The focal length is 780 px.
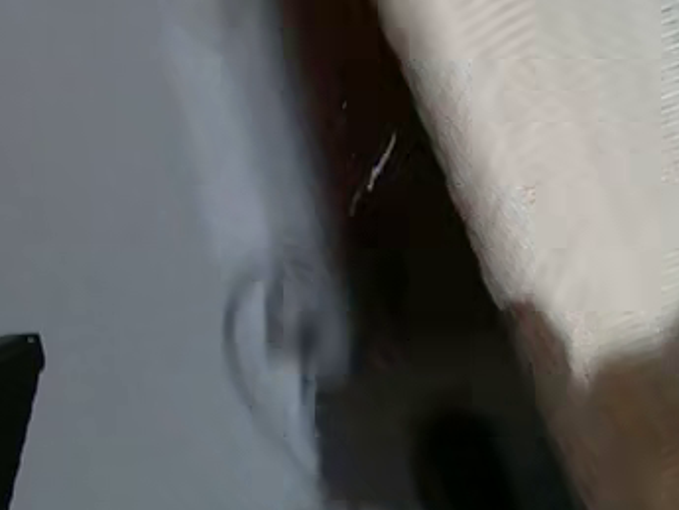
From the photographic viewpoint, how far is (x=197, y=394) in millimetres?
631

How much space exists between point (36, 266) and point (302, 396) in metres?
0.258

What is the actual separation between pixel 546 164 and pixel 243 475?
425 millimetres

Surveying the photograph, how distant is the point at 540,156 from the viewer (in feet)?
0.947

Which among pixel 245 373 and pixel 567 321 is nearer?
pixel 567 321

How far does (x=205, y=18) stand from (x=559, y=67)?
430 mm

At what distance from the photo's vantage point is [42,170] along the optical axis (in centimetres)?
66.3

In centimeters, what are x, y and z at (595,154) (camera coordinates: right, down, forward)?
(9.2, -3.6, 28.9)

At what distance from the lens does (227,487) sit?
623 mm

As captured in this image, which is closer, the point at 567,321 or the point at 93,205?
the point at 567,321

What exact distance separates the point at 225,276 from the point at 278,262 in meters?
0.047

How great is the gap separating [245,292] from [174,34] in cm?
23.1

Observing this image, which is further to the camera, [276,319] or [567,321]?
[276,319]

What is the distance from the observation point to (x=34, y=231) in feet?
2.157

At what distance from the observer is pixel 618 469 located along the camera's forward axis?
25.1cm

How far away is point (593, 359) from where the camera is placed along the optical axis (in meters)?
0.282

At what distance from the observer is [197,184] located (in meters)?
0.648

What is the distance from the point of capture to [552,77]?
29.1 cm

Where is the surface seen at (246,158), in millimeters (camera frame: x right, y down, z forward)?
(-77, -80, 642)

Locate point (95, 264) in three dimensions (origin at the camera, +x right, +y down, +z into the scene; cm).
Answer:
(-20.9, 0.8, 65.0)

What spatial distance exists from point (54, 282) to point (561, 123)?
492 millimetres
